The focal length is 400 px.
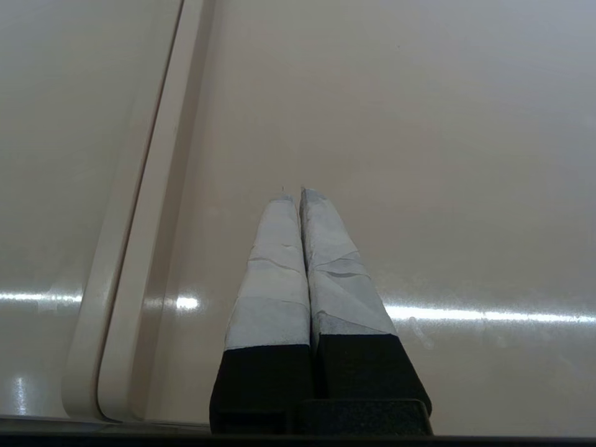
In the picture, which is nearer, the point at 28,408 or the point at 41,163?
the point at 28,408

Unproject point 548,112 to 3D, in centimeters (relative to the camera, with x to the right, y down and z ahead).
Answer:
(16.0, -7.2, 27.4)

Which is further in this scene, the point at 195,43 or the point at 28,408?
the point at 195,43

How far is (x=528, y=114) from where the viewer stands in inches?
10.76

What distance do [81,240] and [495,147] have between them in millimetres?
259

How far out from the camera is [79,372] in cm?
18.6

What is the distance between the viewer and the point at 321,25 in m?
0.32

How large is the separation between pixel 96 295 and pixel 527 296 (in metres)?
0.23

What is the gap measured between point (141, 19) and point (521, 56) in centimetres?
28.7

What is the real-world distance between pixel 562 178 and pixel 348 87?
142mm

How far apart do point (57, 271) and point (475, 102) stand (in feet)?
0.93

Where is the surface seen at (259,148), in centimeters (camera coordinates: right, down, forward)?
(-2.6, -4.9, 26.1)

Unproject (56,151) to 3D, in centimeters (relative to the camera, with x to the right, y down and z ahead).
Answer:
(-16.2, -4.9, 25.7)

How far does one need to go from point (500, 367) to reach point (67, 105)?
312mm

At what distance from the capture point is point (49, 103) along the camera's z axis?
276mm

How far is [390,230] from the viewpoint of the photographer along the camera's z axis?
234 mm

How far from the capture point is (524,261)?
0.743 feet

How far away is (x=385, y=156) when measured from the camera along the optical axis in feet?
0.84

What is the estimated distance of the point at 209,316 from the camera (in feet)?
0.70

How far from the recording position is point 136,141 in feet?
0.83
